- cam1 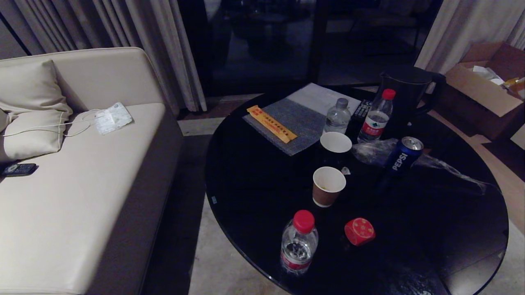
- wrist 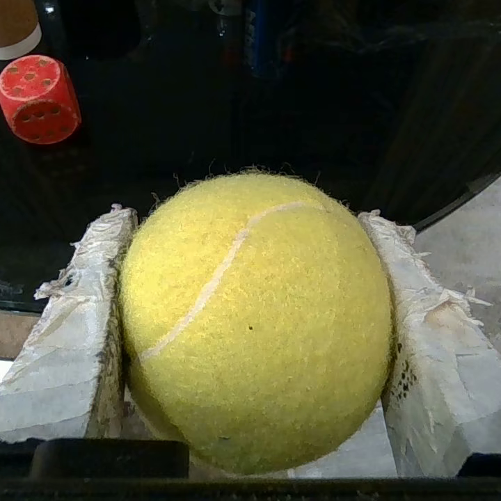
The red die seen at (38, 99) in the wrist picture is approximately 2.2 in in width.
